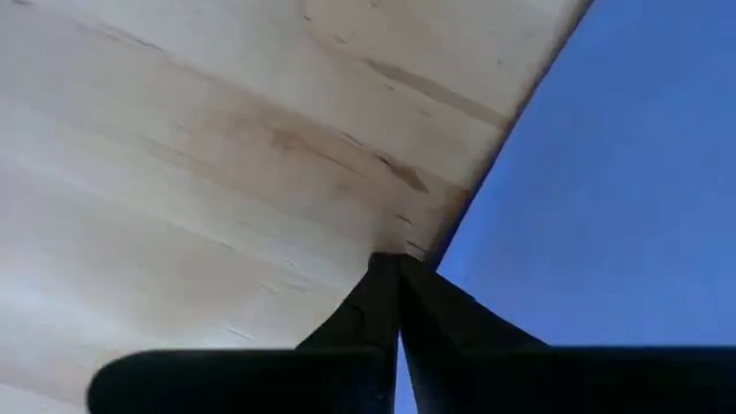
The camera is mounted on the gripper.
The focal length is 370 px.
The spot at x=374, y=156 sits ten centimetres from the camera.
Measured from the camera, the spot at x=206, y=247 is ten centimetres away.
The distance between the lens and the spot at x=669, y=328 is twelve centimetres.
